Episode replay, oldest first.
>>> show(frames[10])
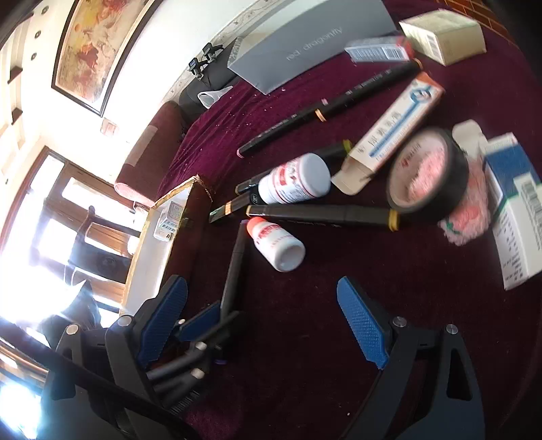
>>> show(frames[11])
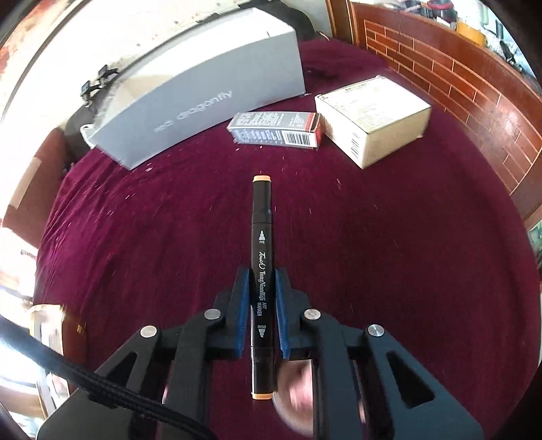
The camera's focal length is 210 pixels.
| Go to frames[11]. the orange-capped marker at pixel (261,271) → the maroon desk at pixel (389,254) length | 9.8 cm |
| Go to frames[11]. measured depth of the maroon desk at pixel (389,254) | 13.4 cm |
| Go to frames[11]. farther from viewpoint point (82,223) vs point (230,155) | point (82,223) |
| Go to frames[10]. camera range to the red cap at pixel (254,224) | 18.7 cm |
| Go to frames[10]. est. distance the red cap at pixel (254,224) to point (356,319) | 12.3 cm |
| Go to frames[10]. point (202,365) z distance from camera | 11.9 cm |
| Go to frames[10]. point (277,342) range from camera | 14.5 cm |
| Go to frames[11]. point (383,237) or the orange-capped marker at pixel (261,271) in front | the orange-capped marker at pixel (261,271) |
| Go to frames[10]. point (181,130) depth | 155.7 cm |
